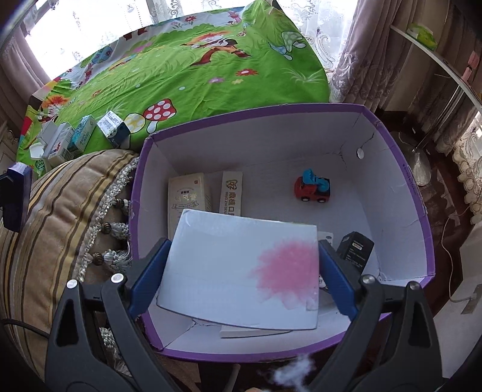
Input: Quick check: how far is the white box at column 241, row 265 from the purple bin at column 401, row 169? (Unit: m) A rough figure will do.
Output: Roughly 0.22 m.
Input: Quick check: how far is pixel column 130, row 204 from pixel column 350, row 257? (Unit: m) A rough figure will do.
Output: Roughly 0.26 m.
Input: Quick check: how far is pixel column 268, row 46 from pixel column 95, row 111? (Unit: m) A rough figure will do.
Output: Roughly 0.38 m.
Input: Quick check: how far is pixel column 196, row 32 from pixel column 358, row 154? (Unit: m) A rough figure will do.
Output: Roughly 0.59 m.
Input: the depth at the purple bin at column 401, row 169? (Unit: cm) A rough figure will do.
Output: Maybe 17 cm.
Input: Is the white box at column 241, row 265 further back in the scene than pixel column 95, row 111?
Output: No.
